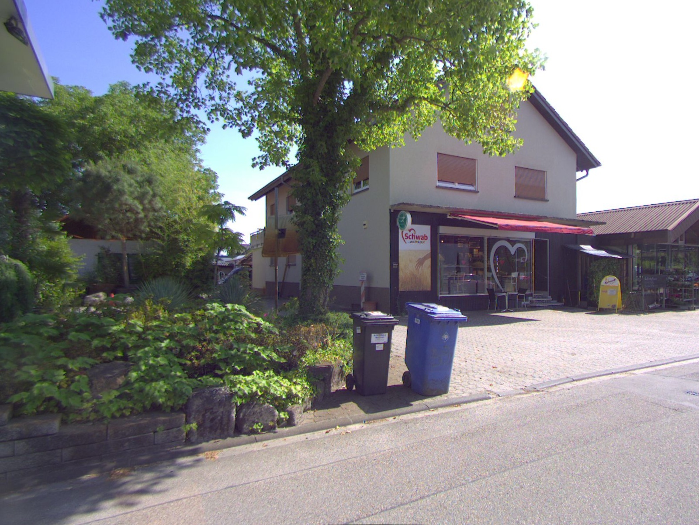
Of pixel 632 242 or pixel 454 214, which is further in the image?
pixel 632 242

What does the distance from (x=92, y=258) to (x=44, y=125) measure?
1411 cm

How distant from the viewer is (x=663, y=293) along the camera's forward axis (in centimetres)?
1822

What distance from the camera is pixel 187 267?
1894cm

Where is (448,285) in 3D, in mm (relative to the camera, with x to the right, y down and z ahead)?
(4028, 889, 17152)

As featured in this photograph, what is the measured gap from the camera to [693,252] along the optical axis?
67.9 ft

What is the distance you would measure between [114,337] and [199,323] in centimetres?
92

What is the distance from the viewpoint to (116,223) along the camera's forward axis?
18.0 metres

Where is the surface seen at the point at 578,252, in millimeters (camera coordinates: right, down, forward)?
(11000, -450, 19926)

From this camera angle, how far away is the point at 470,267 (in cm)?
2008

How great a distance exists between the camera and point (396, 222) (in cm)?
1477

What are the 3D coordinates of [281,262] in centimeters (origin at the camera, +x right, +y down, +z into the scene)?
(-407, 0, 2617)

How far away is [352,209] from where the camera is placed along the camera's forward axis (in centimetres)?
1725

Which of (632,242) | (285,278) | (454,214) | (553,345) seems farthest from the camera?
(285,278)

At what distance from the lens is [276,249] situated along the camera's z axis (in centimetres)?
901

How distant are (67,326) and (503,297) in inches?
573

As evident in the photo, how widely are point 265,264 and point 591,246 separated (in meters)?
19.5

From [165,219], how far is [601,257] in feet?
63.5

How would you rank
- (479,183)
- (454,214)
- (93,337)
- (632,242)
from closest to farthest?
(93,337) → (454,214) → (479,183) → (632,242)

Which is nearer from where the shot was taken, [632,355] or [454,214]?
[632,355]

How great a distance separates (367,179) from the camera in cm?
1607

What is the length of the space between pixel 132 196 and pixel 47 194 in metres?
11.7
